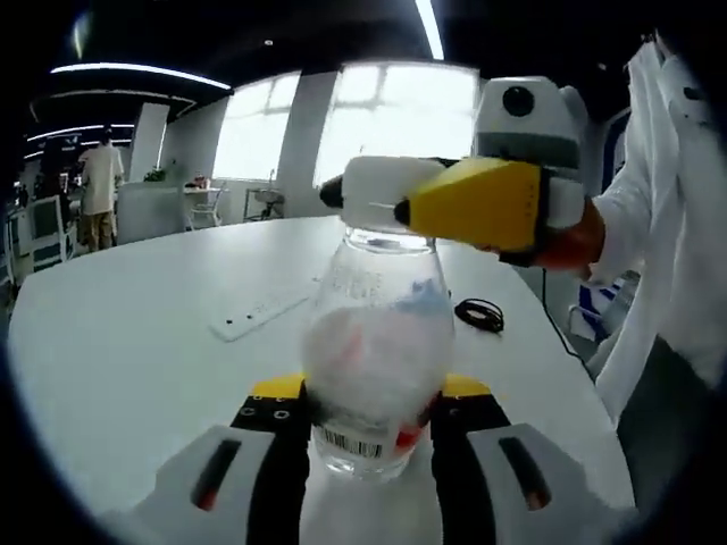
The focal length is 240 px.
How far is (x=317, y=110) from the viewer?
2487mm

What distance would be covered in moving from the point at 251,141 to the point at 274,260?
358.1 cm

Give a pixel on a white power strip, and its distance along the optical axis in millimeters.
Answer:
[255,316], 324 millimeters

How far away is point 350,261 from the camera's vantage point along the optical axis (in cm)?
7.9

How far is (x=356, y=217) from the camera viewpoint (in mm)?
79

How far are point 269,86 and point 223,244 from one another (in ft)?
12.27

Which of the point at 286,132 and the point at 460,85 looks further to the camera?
the point at 286,132

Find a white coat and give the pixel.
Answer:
(670, 227)

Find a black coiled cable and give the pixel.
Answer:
[479, 313]

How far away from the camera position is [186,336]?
0.23 m

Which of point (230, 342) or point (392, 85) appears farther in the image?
point (392, 85)

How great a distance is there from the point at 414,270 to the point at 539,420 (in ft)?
0.97

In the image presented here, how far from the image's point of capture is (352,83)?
2323mm

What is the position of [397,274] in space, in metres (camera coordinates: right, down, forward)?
(0.008, 0.001, 0.075)

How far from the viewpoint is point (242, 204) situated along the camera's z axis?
324.3 cm

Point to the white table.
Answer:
[124, 340]

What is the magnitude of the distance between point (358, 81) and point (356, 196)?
10.572 ft

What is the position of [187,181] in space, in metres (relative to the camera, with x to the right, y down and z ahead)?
(-3.909, -1.911, 3.736)

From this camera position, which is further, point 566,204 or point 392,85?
point 392,85

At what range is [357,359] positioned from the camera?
73 mm

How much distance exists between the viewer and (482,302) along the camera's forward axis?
55.0 cm

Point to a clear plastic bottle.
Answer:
(375, 329)
